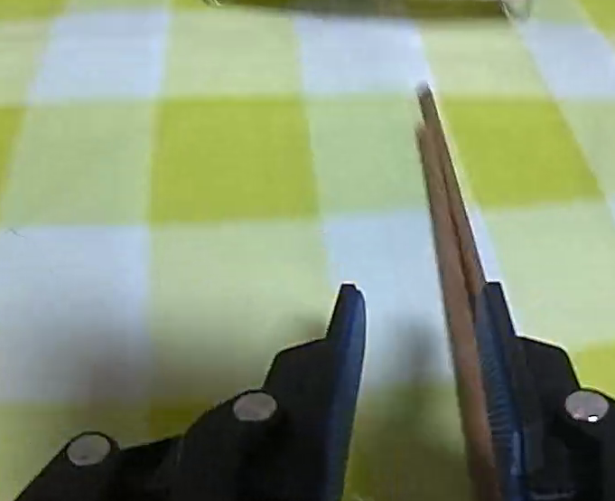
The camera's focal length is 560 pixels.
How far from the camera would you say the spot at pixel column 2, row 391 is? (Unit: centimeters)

around 14.1 cm

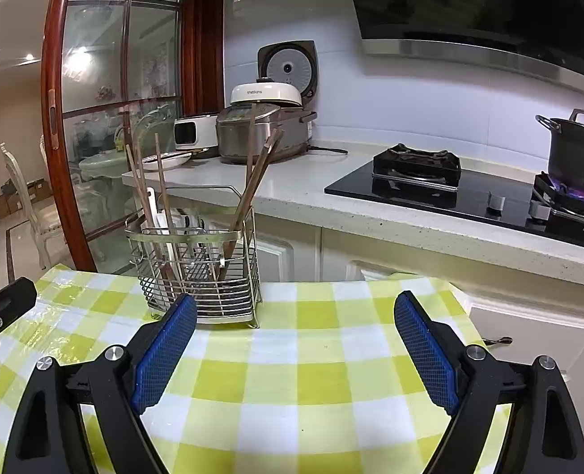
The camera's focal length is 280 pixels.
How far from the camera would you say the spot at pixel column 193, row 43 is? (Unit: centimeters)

around 103.0 cm

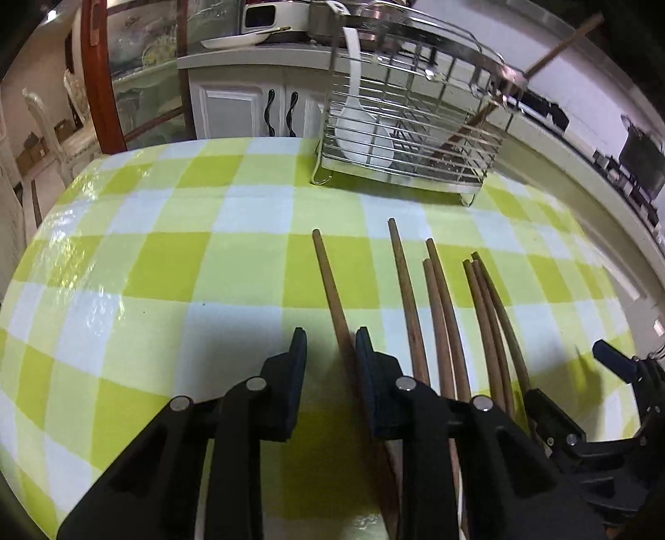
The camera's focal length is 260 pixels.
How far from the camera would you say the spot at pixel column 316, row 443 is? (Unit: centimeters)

around 10.0 cm

